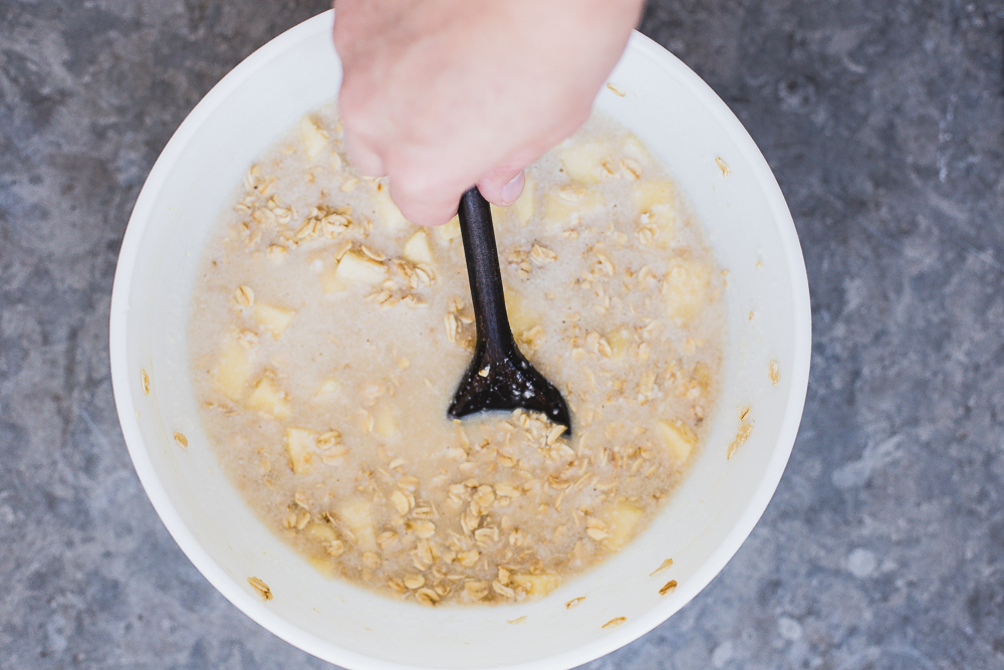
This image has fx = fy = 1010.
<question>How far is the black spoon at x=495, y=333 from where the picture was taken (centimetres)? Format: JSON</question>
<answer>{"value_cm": 38.3}</answer>
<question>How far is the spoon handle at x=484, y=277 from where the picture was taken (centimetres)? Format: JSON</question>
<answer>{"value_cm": 37.1}</answer>
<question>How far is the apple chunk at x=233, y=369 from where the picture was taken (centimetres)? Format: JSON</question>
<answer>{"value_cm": 40.4}</answer>
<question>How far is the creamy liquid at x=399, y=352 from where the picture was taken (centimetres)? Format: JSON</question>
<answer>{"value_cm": 40.0}</answer>
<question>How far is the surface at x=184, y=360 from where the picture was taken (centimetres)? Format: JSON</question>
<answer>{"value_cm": 40.4}</answer>
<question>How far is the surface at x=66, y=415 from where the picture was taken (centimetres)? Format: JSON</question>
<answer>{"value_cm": 45.0}</answer>
